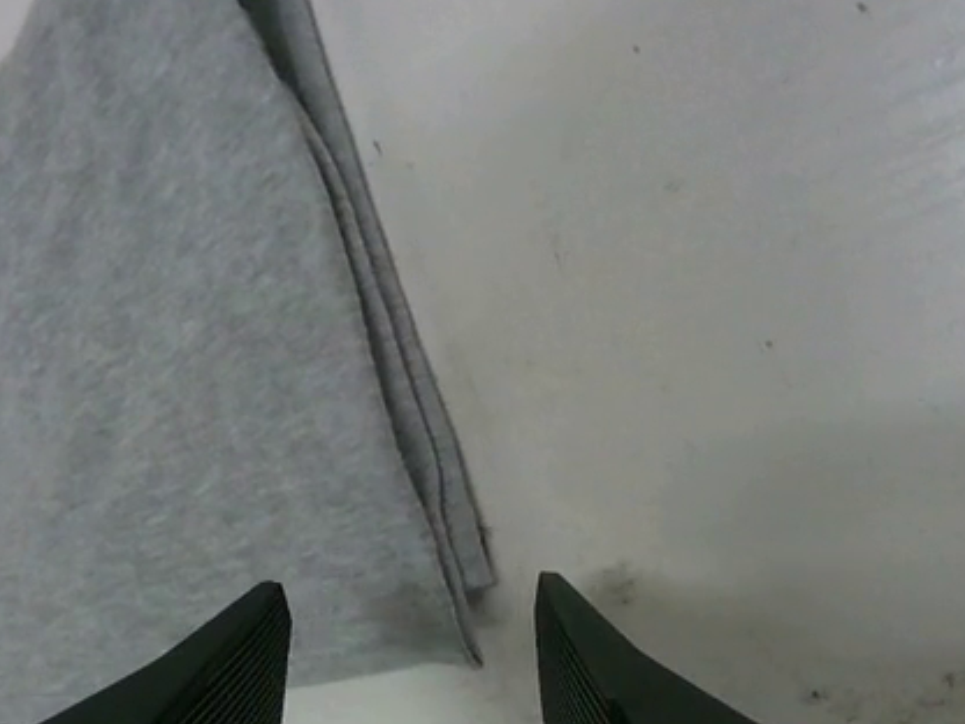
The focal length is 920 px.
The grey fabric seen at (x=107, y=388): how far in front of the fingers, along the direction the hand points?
10.2 centimetres
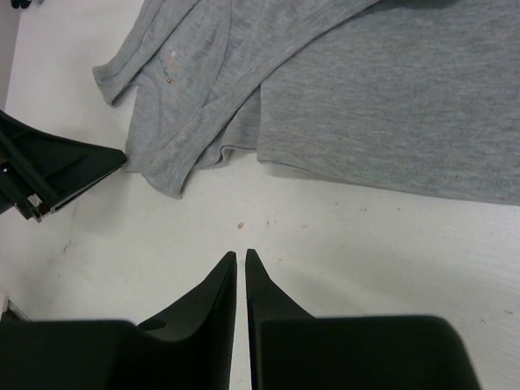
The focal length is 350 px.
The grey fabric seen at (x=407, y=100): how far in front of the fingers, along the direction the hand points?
9.2 centimetres
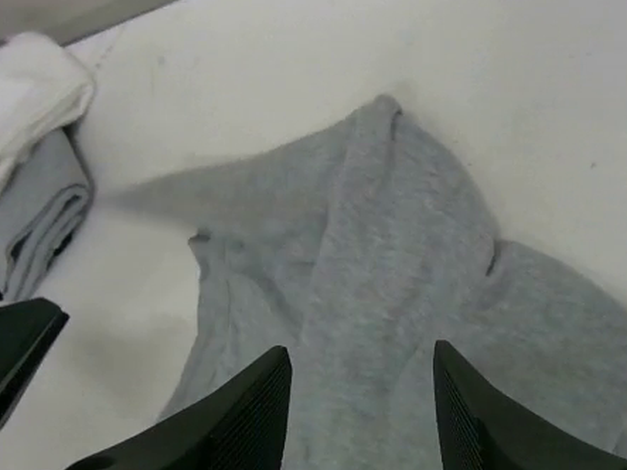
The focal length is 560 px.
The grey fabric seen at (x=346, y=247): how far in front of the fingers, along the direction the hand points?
15.6 centimetres
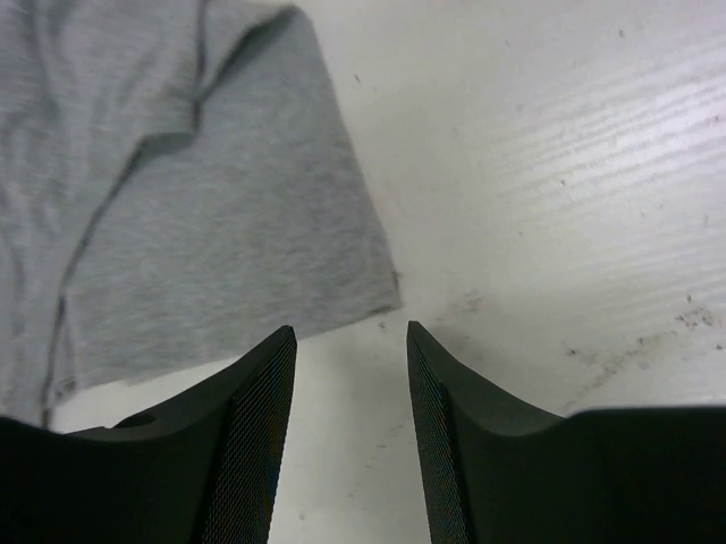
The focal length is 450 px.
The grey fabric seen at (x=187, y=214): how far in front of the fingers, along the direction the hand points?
8.1 centimetres
